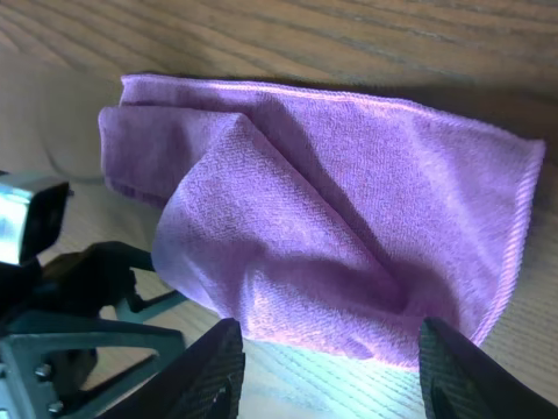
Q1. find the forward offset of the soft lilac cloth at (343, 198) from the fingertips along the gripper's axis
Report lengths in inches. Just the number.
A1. 5.2

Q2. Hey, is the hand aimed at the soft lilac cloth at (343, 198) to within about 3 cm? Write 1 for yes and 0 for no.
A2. 1

